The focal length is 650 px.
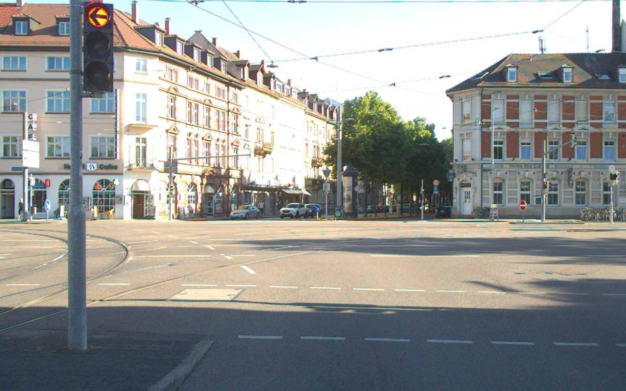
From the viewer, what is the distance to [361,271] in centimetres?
1298

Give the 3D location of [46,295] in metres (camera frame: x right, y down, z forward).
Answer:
(-3.90, 1.40, 9.72)

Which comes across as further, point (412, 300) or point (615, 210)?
point (615, 210)

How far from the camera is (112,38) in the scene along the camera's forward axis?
6.27 metres

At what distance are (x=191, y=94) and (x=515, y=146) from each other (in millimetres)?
32100

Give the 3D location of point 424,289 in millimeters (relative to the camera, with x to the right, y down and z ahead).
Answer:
(1859, 1489, 10720)

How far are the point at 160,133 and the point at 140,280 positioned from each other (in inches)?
1989

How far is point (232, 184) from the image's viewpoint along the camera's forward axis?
74.3 metres

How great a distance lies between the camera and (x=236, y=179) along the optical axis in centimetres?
7527

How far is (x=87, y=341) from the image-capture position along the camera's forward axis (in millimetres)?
6265

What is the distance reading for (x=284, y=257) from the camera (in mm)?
15689

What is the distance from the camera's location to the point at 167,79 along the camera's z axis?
61.1 m

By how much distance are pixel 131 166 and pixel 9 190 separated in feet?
39.0

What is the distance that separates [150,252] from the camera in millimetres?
17541

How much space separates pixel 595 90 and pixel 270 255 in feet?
163

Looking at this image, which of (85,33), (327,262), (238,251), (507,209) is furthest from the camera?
(507,209)

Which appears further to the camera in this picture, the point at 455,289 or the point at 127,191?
the point at 127,191

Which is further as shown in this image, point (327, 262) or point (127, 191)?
point (127, 191)

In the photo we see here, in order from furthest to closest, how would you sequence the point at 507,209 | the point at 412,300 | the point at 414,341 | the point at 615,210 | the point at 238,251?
the point at 507,209
the point at 615,210
the point at 238,251
the point at 412,300
the point at 414,341

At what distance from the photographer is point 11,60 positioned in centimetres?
5847

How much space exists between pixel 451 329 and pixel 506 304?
2.17 meters

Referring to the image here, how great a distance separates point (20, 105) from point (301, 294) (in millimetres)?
55658

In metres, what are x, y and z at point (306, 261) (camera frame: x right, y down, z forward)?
(-0.15, 1.44, 14.83)
